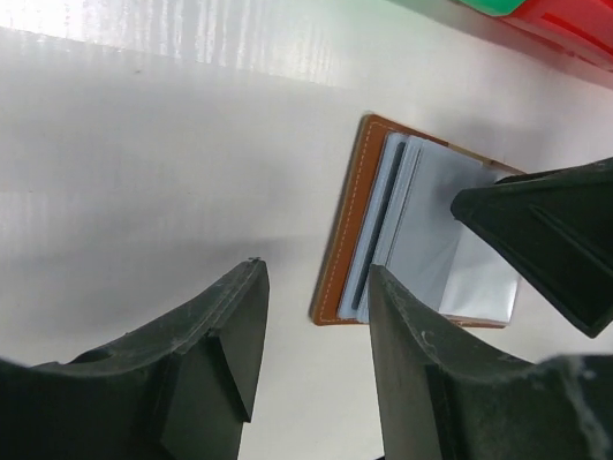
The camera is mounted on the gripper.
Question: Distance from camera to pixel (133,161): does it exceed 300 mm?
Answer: No

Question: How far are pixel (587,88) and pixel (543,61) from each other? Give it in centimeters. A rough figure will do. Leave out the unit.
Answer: 6

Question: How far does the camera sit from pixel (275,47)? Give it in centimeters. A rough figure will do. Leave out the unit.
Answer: 17

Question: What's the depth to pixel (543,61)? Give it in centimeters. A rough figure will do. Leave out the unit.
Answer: 27

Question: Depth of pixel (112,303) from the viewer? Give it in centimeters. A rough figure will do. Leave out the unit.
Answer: 17

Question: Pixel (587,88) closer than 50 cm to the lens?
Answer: Yes

